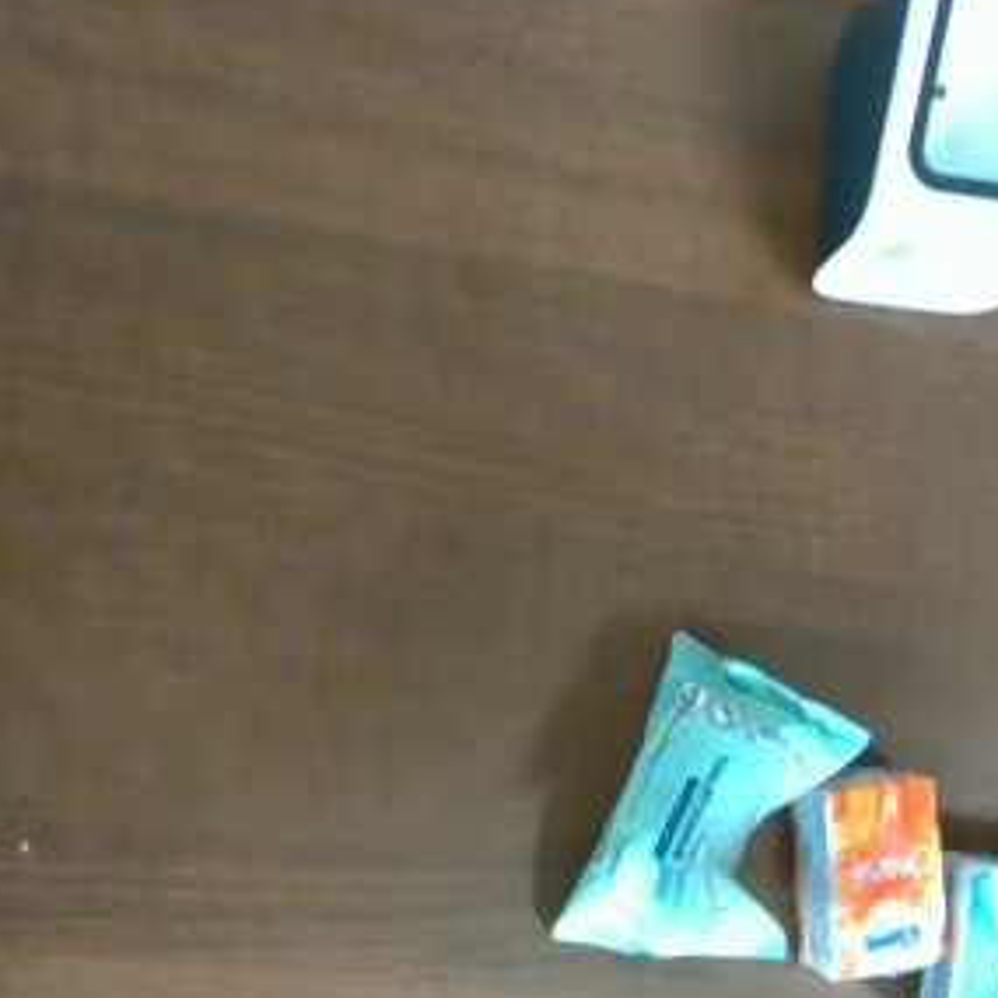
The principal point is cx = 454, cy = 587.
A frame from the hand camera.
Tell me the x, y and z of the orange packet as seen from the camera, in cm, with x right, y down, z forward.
(16.2, 11.3, 43.8)
